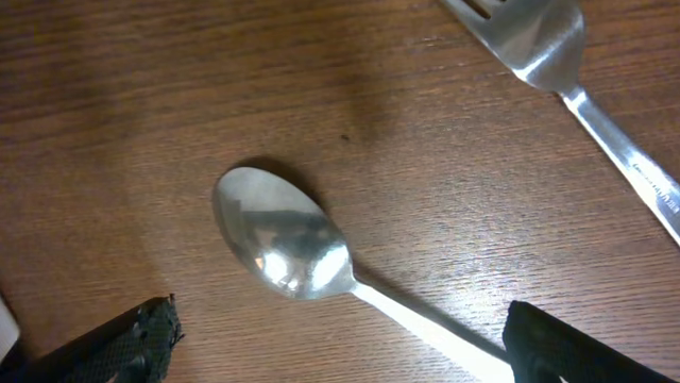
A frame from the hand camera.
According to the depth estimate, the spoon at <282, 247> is 145mm from the camera.
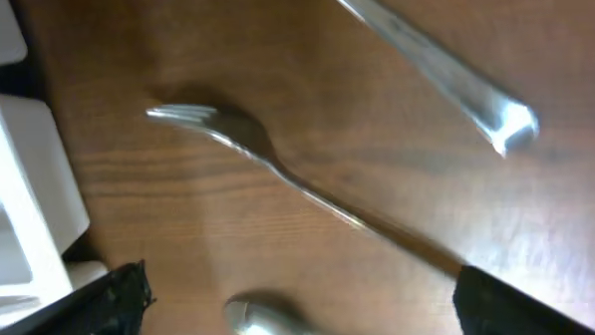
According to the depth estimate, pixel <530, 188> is 151mm from the camera.
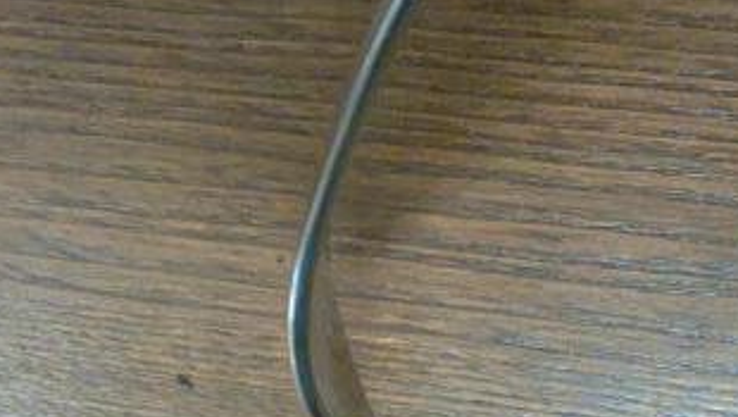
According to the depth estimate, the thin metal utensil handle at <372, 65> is 124mm from the camera.
